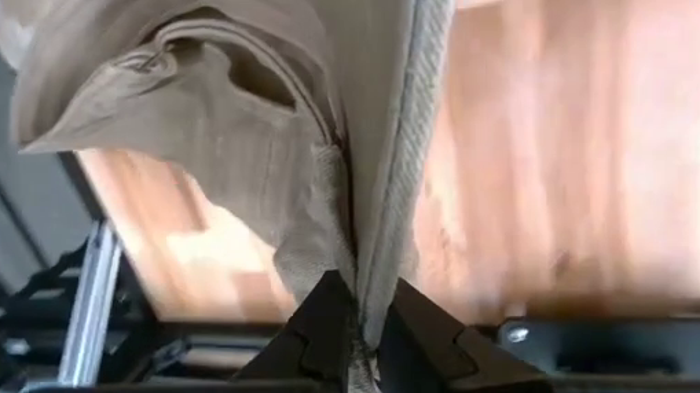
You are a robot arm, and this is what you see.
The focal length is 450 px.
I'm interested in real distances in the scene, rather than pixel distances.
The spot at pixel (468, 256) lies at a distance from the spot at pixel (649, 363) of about 11 centimetres.
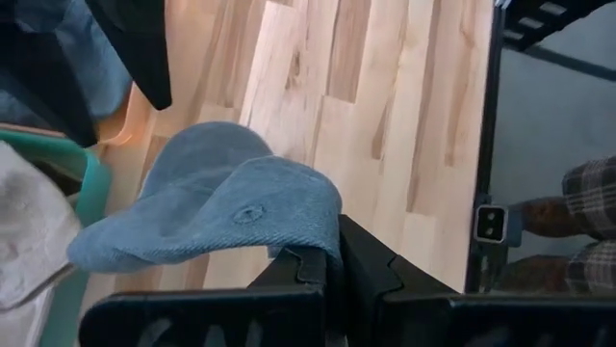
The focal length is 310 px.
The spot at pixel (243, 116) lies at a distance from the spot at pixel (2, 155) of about 21 centimetres.
